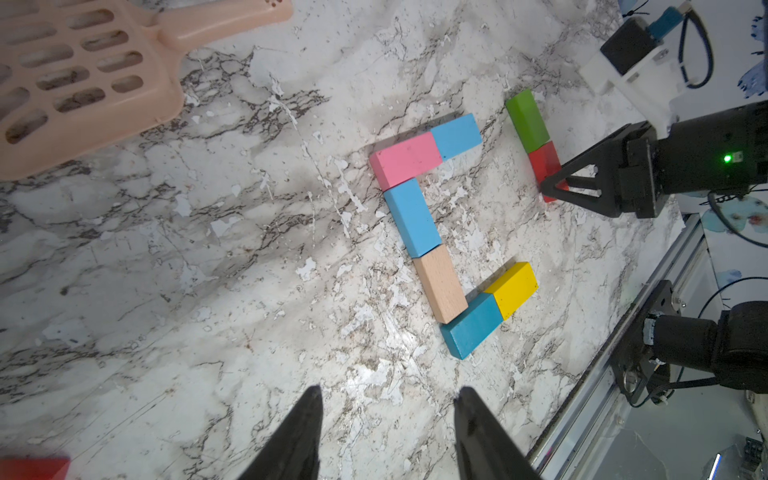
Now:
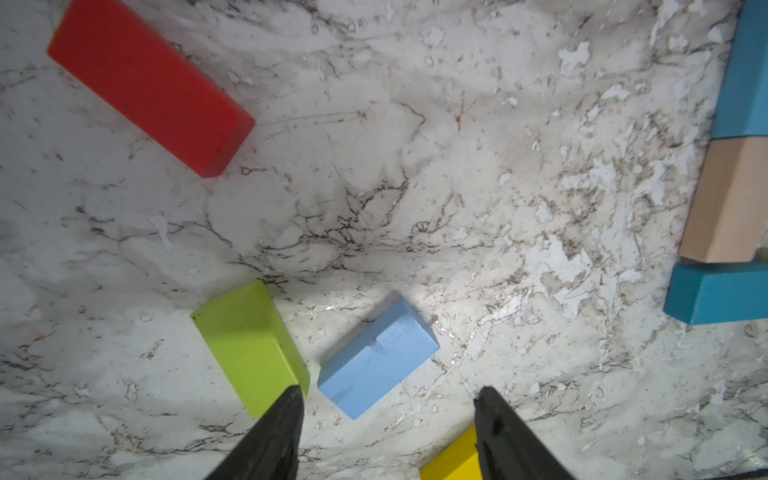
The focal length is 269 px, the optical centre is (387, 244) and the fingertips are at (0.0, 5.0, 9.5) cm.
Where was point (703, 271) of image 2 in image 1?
[448, 328]
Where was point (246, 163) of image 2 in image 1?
out of view
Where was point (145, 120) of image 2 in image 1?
out of view
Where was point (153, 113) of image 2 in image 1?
out of view
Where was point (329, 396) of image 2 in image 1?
out of view
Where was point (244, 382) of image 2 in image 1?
out of view
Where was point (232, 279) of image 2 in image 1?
out of view
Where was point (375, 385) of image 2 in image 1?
out of view
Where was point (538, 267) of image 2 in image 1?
[358, 389]
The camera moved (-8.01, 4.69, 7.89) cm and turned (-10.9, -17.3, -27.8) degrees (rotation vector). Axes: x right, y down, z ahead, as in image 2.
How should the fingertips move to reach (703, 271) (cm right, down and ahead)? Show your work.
Match in image 1: (448, 328)
Lens distortion: small
Without the rotation = (448, 328) rotated by (10.9, 17.3, 27.8) degrees = (495, 320)
Shift in x = 495 - 703 = -208 px
Pixels from centre = 495 - 387 = 108 px
Depth = (focal length * move right - pixels from centre * move ahead) / shift = (269 * (-8.01) - 108 * 7.89) / (-208) = (-2154.69 - 852.12) / (-208) = -3006.81 / (-208) = 14.5 cm
Right of the camera = (x - centre x) * depth / focal length = (703 - 387) * 14.5 / 269 = 17.0 cm
Down from the camera = (y - centre y) * depth / focal length = (271 - 244) * 14.5 / 269 = 1.5 cm
From the fingertips = (right, down, depth) - fingertips = (17.0, 1.5, 14.5) - (0.0, 5.0, 9.5) = (17.0, -3.5, 5.0) cm
Between the fingers? no
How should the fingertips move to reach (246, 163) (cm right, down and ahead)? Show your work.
Match in image 1: out of view, so can't triangulate
Depth ~ 12.4 cm
Right of the camera ~ -6.5 cm
Down from the camera ~ -3.5 cm
From the fingertips = (right, down, depth) - fingertips = (-6.5, -3.5, 12.4) - (0.0, 5.0, 9.5) = (-6.5, -8.5, 2.9) cm
Between the fingers? no
